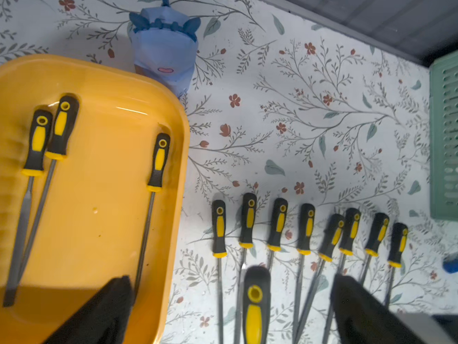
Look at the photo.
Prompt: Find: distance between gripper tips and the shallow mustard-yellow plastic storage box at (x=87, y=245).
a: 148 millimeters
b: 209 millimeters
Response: b

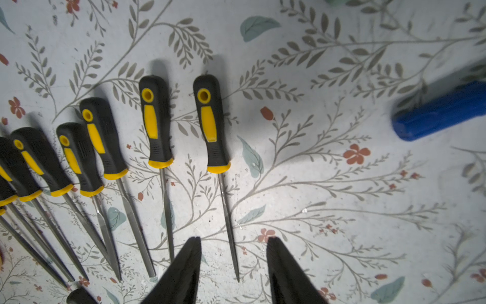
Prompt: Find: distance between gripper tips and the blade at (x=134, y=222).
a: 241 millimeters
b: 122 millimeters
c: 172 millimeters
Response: b

